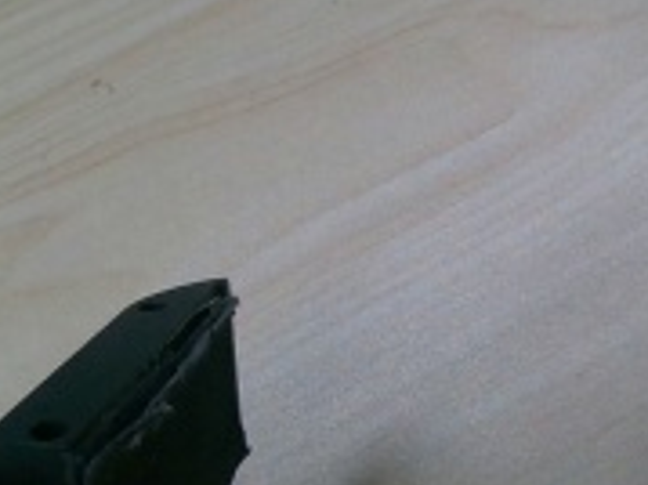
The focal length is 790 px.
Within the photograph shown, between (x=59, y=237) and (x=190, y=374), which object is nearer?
(x=190, y=374)

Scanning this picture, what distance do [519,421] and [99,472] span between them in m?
0.067

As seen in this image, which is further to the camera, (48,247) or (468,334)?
(48,247)

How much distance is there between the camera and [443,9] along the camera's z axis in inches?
6.09

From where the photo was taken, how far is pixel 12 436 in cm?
6.9

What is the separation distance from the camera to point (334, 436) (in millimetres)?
123

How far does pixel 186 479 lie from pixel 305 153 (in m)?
0.078

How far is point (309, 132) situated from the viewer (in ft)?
0.497

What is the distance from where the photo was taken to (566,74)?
0.457ft

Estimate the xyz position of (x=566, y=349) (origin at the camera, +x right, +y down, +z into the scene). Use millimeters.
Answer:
(37, 16, 116)

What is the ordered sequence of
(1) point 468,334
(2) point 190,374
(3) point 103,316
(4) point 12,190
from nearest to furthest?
(2) point 190,374
(1) point 468,334
(3) point 103,316
(4) point 12,190

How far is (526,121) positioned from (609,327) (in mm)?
42

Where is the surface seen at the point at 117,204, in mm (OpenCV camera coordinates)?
(-38, -7, 158)

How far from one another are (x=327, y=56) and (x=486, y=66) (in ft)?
0.105

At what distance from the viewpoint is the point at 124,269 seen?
0.493 ft

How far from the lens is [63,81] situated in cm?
17.8

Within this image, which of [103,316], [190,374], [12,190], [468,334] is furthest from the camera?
[12,190]

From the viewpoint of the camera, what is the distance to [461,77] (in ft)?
0.479

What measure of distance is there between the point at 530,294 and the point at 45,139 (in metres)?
0.104

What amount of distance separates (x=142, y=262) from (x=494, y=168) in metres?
0.065

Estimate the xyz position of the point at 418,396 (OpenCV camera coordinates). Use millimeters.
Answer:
(15, 24, 121)

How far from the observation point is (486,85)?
0.143 metres
